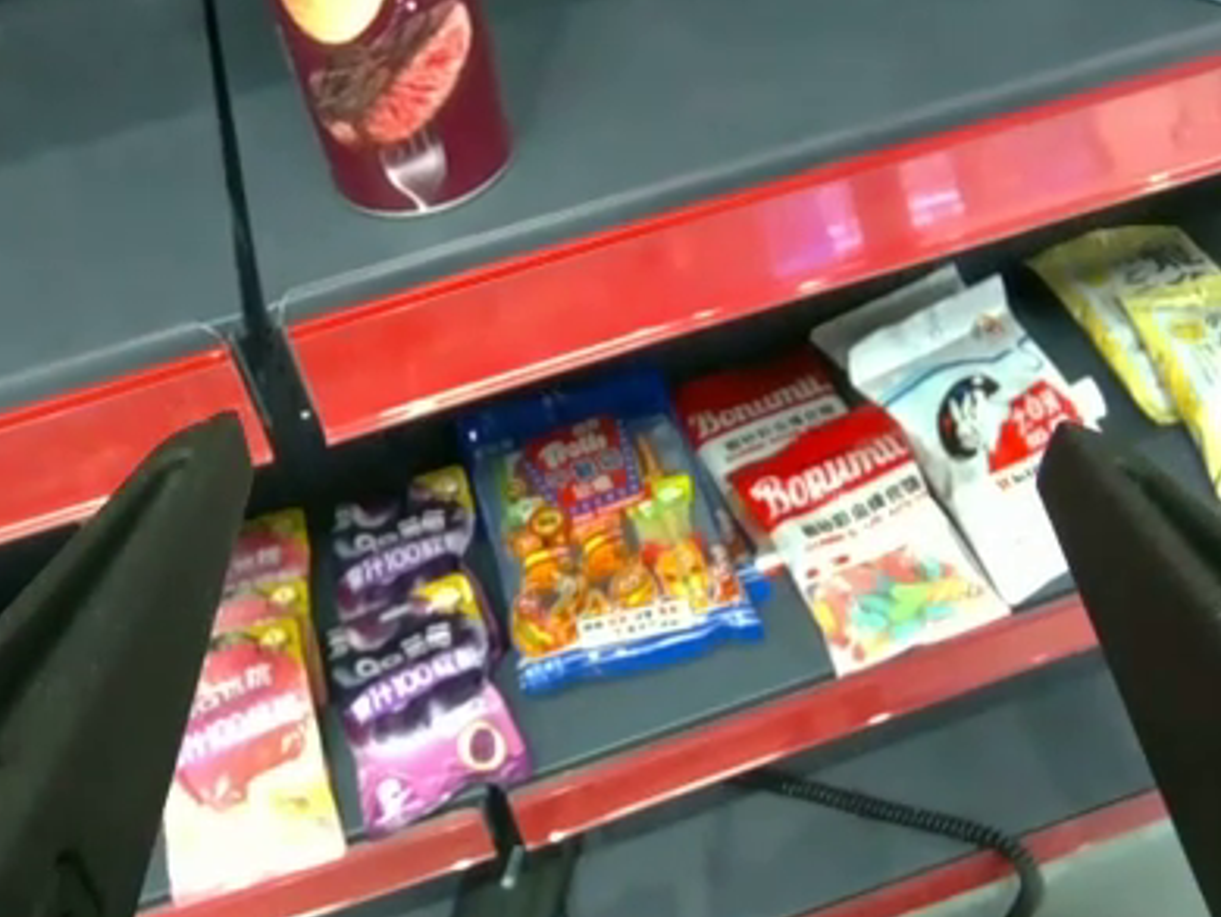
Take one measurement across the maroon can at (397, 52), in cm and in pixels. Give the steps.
True span ≈ 6.0 cm
Edges: (297, 74), (486, 33)
Apparent span = √((486 − 297)² + (74 − 33)²) = 193 px
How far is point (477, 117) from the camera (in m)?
0.34
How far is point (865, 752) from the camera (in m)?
1.04
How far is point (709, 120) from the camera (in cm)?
35.5
